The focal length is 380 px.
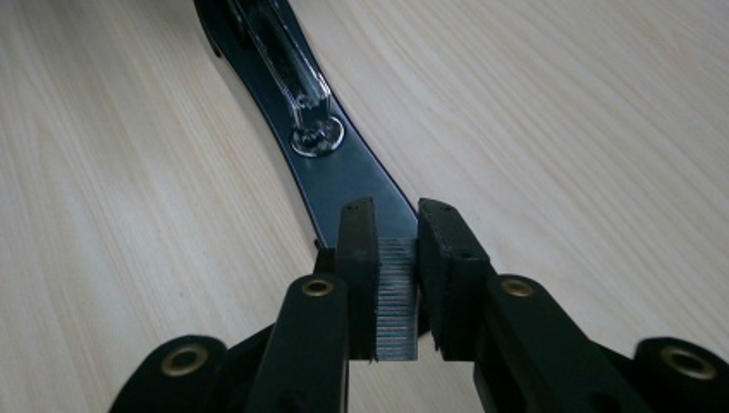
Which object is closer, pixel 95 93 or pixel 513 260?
pixel 513 260

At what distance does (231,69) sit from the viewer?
8.76 inches

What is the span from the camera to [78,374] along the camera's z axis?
0.166 meters

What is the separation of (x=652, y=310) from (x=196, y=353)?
0.210m

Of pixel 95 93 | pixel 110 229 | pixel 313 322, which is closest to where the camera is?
pixel 313 322

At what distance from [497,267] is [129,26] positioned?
0.855 ft

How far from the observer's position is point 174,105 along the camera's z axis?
0.699 ft

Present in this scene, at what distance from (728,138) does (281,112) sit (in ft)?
0.839

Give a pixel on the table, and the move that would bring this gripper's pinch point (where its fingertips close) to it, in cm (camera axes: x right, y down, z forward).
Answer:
(559, 129), offset (10.4, -5.0, 10.2)

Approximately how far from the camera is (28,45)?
0.737 feet

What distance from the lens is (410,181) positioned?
20.1cm

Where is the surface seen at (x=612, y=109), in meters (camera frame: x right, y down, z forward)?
(0.148, -0.058, 0.220)

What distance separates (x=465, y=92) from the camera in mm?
222

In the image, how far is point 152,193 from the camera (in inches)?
7.68

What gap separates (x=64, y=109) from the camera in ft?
0.691

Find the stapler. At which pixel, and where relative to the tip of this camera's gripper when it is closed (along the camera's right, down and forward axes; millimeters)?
[344,169], offset (-18, -25, 74)

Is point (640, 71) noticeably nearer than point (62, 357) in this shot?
No

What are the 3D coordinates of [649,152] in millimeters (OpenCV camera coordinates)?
(163, -31, 211)

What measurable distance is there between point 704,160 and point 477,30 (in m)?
0.151
